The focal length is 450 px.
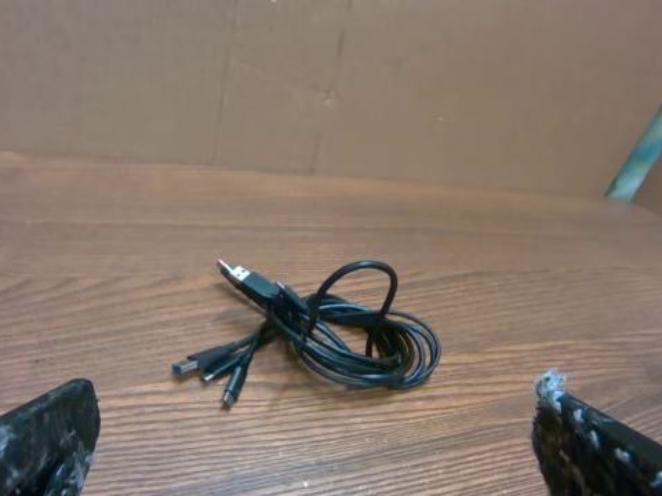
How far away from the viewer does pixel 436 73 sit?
0.659 m

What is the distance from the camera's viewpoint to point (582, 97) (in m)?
0.786

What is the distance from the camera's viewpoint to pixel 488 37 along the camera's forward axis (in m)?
0.658

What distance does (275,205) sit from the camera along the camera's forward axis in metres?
0.548

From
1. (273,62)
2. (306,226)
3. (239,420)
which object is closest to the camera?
(239,420)

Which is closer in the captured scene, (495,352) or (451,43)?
(495,352)

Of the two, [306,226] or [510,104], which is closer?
[306,226]

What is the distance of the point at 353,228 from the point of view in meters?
0.550

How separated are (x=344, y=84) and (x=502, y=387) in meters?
0.438

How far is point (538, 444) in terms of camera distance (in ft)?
0.311

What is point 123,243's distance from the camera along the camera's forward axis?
16.13 inches

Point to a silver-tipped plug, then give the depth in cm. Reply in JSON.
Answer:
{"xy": [236, 273], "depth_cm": 34.0}

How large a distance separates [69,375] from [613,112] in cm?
94.2

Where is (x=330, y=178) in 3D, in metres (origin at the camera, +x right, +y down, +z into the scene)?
(-0.001, -0.104, 0.672)

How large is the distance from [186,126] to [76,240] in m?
0.231

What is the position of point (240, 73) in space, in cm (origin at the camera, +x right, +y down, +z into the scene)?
(-11.3, -21.8, 55.8)

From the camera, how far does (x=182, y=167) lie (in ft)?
1.912

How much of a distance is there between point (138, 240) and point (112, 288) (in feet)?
0.248
